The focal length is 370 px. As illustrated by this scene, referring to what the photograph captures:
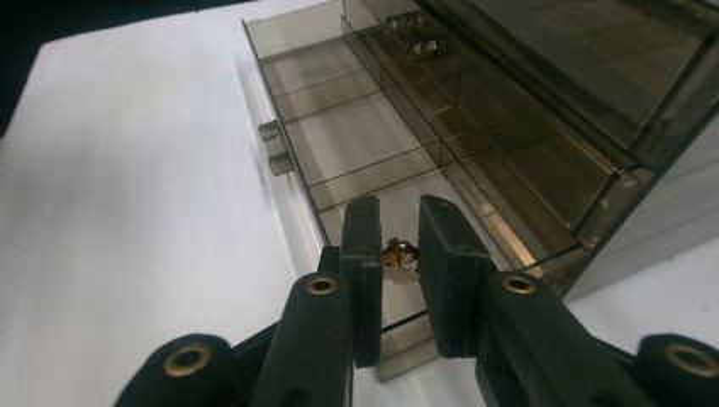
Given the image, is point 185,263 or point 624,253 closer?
point 624,253

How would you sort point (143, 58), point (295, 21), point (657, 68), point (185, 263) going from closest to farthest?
point (657, 68) < point (185, 263) < point (295, 21) < point (143, 58)

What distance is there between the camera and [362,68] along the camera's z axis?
0.246m

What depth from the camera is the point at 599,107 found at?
0.090 meters

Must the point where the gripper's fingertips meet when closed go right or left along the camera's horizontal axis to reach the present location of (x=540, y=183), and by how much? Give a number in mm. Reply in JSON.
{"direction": "right", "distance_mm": 50}

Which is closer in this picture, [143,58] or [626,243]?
[626,243]

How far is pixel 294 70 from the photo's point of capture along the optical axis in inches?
9.92

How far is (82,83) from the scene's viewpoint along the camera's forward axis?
26.2 cm

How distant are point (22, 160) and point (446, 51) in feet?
0.798

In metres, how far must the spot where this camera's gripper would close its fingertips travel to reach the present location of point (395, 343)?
0.034

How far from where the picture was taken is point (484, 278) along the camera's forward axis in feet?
0.243

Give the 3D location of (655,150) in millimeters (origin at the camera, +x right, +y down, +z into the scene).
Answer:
(65, -12, 80)

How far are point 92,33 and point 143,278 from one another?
0.269m

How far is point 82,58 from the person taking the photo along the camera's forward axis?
0.284m

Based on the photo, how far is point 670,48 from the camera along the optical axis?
0.234 ft

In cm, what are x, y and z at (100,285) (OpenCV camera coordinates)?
(-11.1, 3.5, 15.8)

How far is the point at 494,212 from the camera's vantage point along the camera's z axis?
6.29 inches

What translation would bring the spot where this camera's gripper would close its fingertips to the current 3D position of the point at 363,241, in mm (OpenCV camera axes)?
(-8, 0, -32)

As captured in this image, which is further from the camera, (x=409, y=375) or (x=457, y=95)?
(x=457, y=95)

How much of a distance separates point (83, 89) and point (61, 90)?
0.050 feet

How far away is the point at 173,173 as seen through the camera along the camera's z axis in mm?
199

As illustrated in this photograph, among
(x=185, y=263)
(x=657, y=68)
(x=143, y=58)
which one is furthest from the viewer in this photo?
(x=143, y=58)

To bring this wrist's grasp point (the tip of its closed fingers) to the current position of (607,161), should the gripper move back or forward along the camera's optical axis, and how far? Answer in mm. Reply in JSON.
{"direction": "back", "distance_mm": 20}

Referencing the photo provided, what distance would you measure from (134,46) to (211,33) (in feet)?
0.199

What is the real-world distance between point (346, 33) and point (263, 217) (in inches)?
6.24

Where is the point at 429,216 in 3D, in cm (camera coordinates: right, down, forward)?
(1.8, 0.3, 9.1)

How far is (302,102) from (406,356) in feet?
0.532
